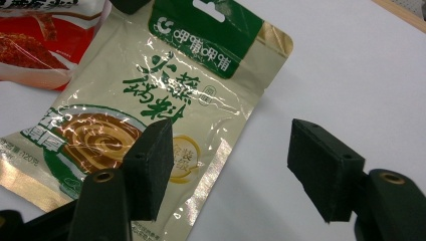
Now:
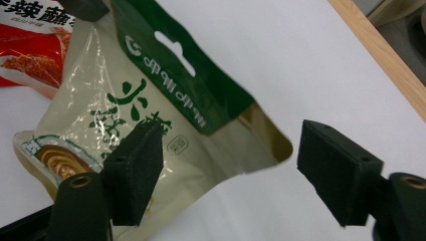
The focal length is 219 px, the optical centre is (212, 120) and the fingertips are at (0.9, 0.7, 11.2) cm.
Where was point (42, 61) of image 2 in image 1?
[19, 39]
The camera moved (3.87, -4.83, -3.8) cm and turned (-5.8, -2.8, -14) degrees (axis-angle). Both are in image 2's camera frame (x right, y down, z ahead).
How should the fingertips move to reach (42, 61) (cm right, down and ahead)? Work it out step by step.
Match in image 1: (19, 39)
Lens distortion: small
Without the rotation = (19, 39) rotated by (5.8, 2.8, 14) degrees = (55, -28)
Disparity in y = -28 - 61 = -89 px
Pixels from centre = -28 - 120 = -148 px
Depth = (focal length * move down - pixels from centre * move ahead) / disparity = (219 * (-4.83) - (-148) * (-3.8)) / (-89) = (-1057.77 - 562.4) / (-89) = -1620.17 / (-89) = 18.2 cm
Right of the camera ~ -14.3 cm
Down from the camera ~ -4.9 cm
From the fingertips = (right, down, depth) - fingertips = (-14.3, -4.9, 18.2) - (0.9, 0.7, 11.2) = (-15.2, -5.6, 7.0) cm
If I closed now, would that point be between the fingertips? no
